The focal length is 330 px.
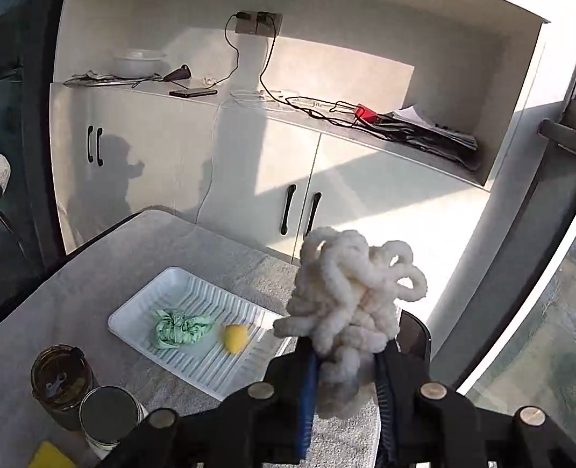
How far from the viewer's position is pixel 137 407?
0.950ft

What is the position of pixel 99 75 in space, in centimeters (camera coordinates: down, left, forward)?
(-55.9, 70.0, 94.6)

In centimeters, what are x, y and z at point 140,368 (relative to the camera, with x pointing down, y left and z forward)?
(20.4, 24.0, 45.3)

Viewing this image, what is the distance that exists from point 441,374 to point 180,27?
153.5 cm

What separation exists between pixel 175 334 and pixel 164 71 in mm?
1110

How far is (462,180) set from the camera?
60.8 cm

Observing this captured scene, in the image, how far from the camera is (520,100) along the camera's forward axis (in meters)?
0.501

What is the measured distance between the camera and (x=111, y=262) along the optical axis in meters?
0.646

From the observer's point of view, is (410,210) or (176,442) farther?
(410,210)

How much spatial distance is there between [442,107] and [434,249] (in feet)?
1.680

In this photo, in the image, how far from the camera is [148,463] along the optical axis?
0.054m

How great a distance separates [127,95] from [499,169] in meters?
1.003

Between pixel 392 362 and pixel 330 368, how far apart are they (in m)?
0.019

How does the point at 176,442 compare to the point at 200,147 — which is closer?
the point at 176,442

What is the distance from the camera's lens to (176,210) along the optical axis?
3.066 feet

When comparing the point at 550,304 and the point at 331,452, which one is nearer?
the point at 331,452

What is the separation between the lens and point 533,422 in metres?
0.051

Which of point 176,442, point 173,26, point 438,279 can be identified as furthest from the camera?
point 173,26

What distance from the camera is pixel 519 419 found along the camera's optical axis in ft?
0.176

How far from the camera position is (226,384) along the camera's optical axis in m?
0.460

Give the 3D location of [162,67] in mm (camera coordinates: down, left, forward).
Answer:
(-676, 543, 1169)

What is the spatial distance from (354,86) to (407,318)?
746 mm

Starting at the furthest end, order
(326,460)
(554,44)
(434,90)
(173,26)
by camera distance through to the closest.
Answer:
(173,26) > (434,90) > (554,44) > (326,460)
